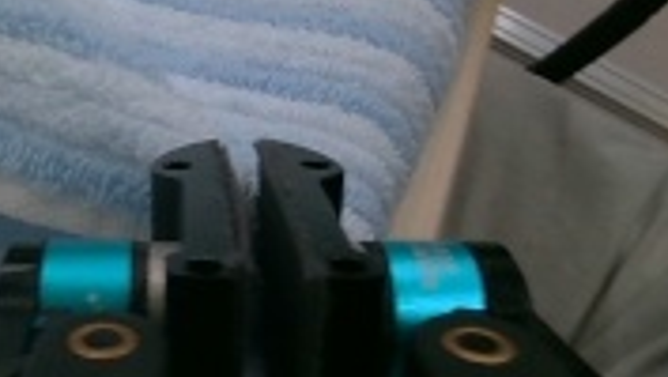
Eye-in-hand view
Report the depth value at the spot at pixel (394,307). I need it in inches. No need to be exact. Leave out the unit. 3
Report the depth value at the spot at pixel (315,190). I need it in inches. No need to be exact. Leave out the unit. 4
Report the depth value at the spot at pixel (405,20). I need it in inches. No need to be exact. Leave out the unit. 6
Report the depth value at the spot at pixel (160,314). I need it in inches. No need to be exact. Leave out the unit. 3
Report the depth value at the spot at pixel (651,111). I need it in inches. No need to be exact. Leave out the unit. 43
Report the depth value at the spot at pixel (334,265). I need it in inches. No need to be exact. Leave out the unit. 3
